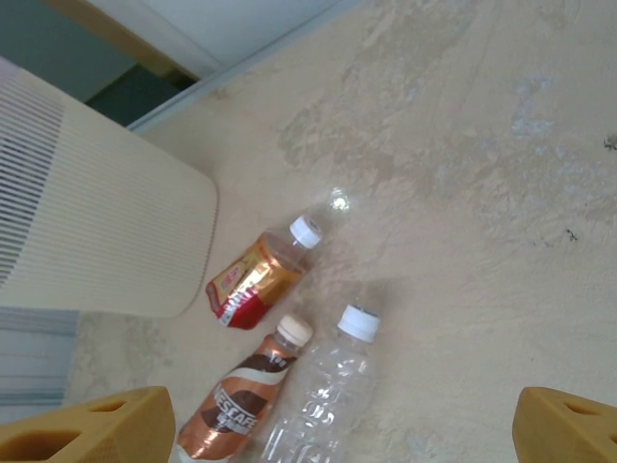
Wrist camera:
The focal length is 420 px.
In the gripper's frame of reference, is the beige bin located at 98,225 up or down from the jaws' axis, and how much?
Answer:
down by 8.9 centimeters
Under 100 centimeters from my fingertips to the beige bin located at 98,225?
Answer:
yes
